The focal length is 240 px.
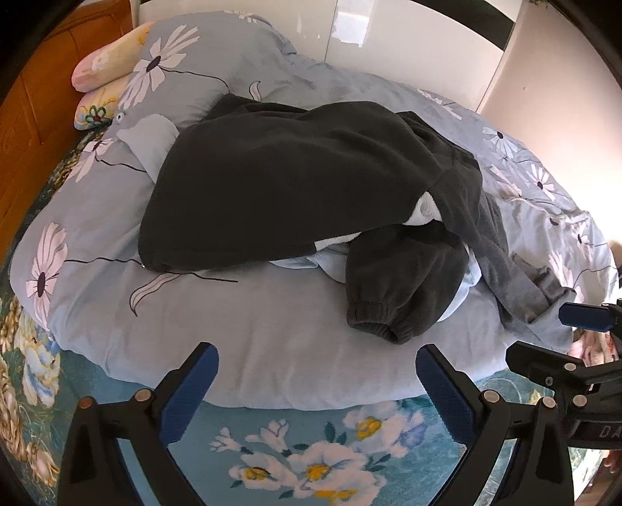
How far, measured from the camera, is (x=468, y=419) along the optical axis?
0.063 meters

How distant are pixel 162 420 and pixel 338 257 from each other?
0.190m

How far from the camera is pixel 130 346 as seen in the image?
0.191m

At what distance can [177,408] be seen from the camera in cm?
6.4

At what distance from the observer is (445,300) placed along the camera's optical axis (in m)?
0.195

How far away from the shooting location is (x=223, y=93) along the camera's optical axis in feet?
1.288

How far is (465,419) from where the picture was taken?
2.56 inches

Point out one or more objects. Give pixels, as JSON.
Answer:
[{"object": "dark fleece", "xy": [292, 183]}]

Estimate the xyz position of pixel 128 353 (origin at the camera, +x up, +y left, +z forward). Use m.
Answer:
(-0.088, 0.196, 0.187)

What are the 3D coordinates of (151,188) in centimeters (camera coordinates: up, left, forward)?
(11.5, 22.5, 26.4)

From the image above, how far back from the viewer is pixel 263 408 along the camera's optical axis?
19.1 centimetres

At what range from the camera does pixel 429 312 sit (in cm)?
19.0
